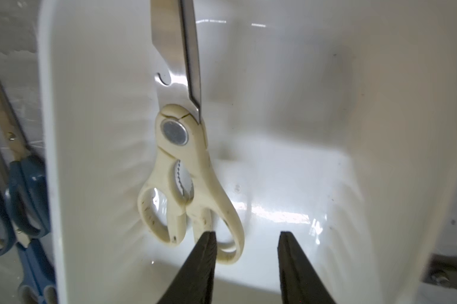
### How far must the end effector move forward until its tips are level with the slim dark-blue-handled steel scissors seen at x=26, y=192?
7.9 cm.

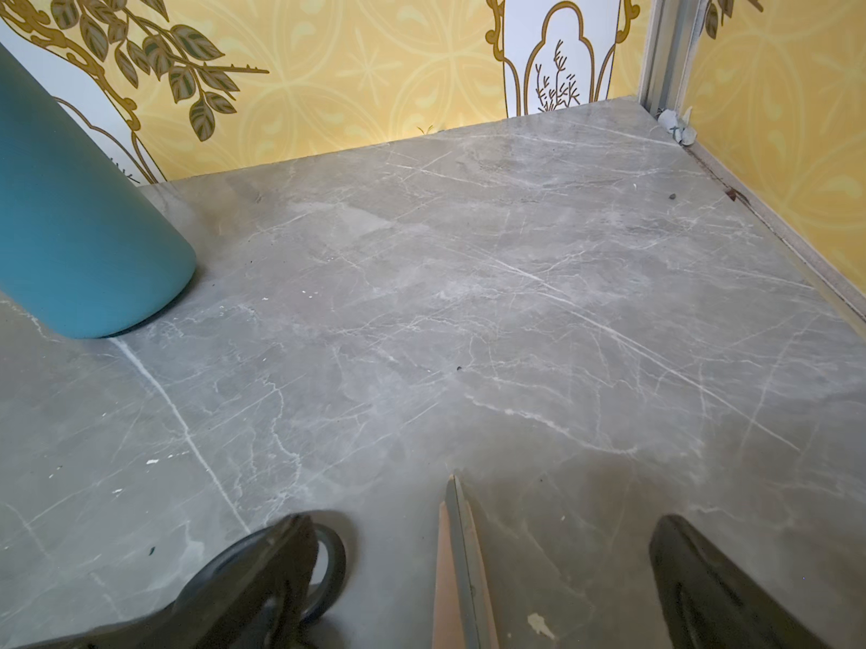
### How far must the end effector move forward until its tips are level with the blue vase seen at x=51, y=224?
15.1 cm.

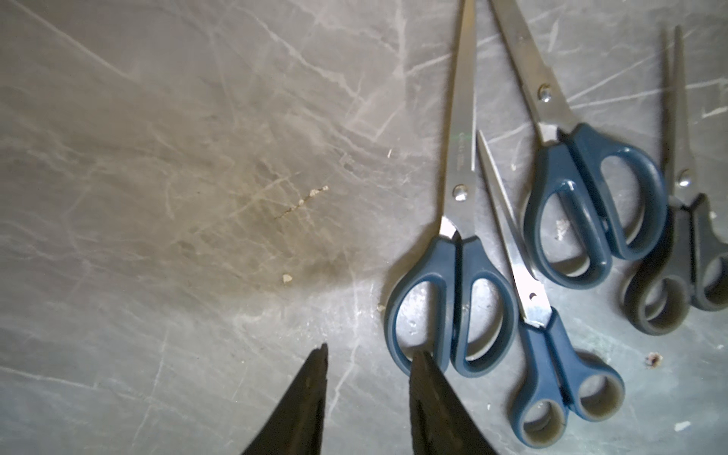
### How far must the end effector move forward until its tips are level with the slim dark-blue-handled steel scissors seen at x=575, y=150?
5.2 cm.

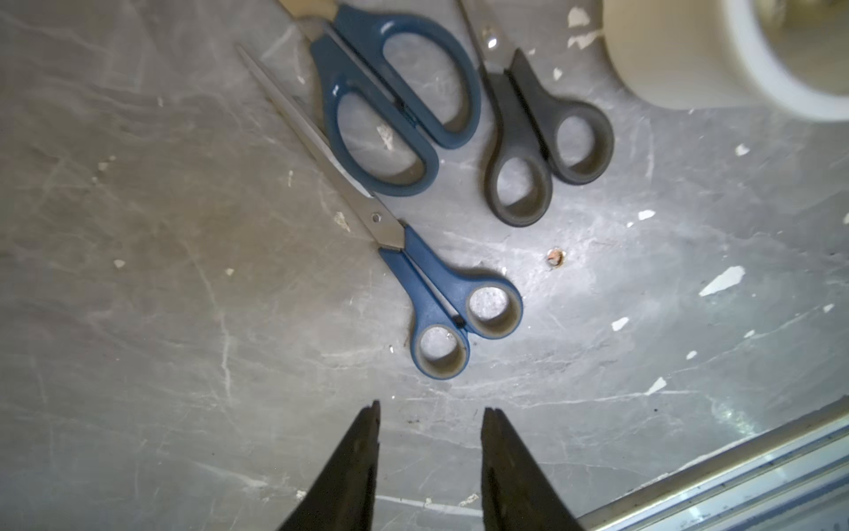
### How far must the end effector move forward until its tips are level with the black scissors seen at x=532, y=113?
8.1 cm.

